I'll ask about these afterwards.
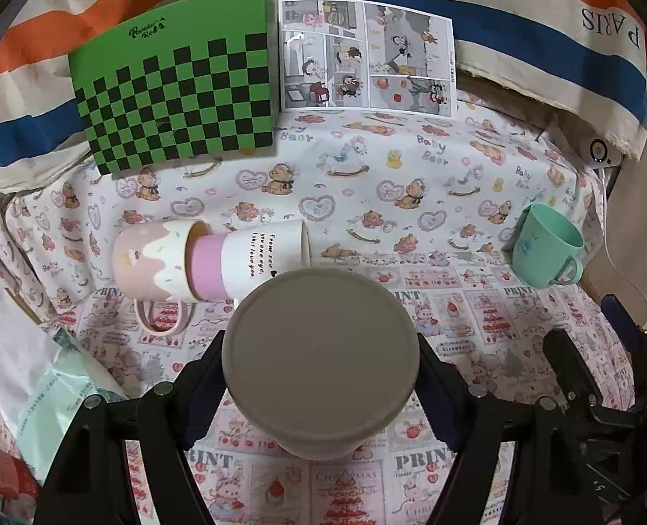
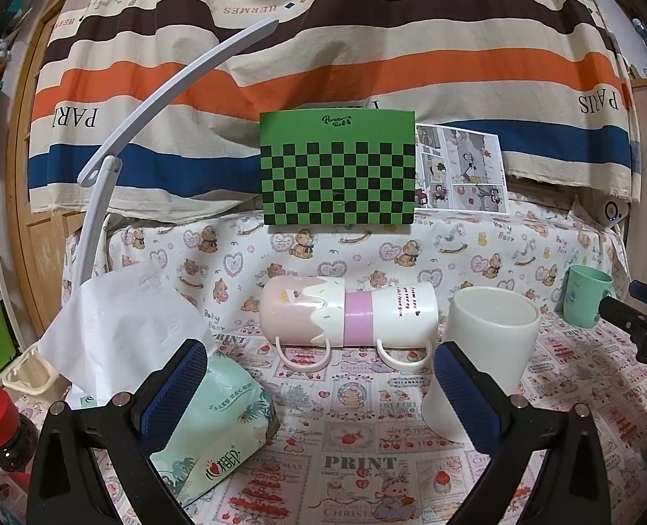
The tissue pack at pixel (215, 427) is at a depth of 141mm.
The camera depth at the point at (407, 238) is 318mm.
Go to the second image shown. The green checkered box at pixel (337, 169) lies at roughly 279mm from the camera.
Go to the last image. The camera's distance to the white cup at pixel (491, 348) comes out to 142mm.
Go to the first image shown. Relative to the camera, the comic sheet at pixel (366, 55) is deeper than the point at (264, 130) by 60mm.
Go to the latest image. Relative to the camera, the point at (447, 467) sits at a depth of 141mm.
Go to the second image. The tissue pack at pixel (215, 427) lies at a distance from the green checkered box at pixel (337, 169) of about 264mm.
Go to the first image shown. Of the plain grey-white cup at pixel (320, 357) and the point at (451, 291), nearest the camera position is the plain grey-white cup at pixel (320, 357).
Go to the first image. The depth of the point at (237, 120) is 174mm.
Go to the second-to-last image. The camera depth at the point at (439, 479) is 140mm.
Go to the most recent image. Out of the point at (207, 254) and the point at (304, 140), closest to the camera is the point at (304, 140).
